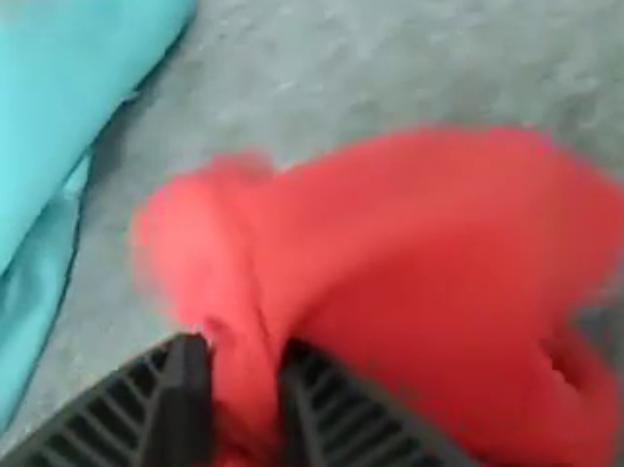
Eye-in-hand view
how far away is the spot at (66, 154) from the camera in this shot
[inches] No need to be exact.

13 inches

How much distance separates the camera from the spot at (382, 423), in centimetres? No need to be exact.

11 centimetres

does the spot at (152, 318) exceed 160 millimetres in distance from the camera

Yes

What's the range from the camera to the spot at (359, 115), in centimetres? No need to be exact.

34 centimetres

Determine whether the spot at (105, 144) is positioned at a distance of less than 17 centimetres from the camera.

No

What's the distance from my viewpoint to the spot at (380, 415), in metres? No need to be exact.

0.11 metres

